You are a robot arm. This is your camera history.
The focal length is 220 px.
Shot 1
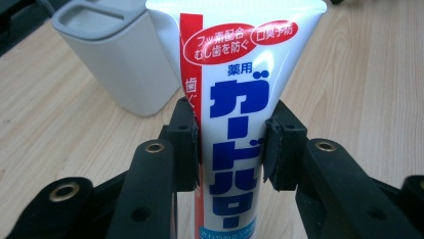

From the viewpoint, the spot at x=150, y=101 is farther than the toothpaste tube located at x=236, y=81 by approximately 0.150 metres.
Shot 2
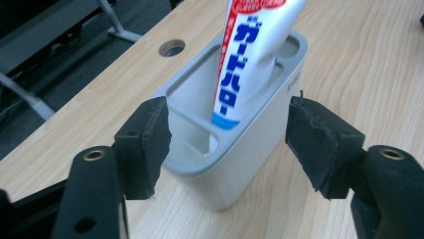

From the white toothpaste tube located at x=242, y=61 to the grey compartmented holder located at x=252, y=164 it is 0.100 metres.
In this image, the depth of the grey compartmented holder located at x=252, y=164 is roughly 0.206 metres.
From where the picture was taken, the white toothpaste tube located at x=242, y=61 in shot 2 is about 0.152 metres away.
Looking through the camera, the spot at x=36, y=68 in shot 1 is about 0.335 metres away.
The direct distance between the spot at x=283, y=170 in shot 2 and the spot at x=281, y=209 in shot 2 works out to 0.041 metres.
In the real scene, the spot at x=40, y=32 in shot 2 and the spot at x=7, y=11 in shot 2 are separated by 0.159 metres, point to point.
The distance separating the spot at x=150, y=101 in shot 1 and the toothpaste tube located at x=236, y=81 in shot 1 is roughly 0.167 metres.
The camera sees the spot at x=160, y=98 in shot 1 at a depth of 0.241 metres.
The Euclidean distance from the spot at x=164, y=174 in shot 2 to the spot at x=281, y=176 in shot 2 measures 0.132 metres.
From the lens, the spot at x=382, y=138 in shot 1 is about 0.213 metres away.
